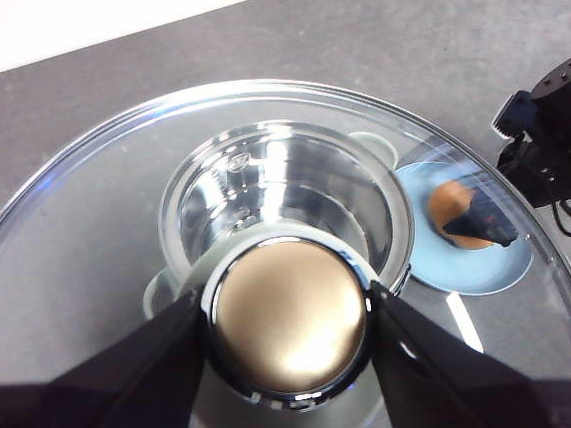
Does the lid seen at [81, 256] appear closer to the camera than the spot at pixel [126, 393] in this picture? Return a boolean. false
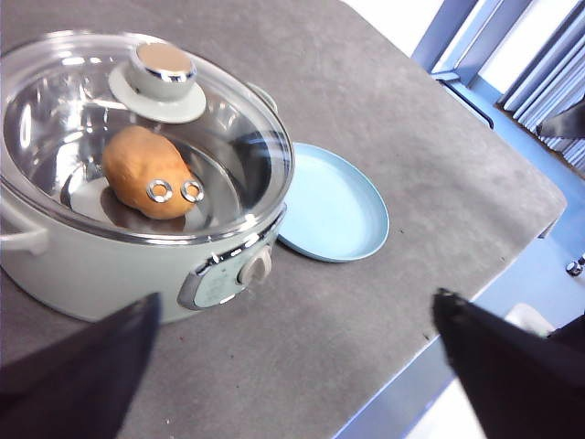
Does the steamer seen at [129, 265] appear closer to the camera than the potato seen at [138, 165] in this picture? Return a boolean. true
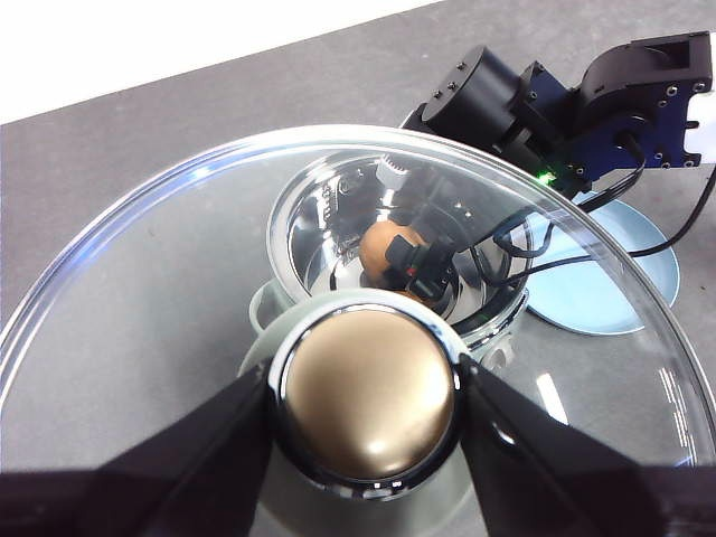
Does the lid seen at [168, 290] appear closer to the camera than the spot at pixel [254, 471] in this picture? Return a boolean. false
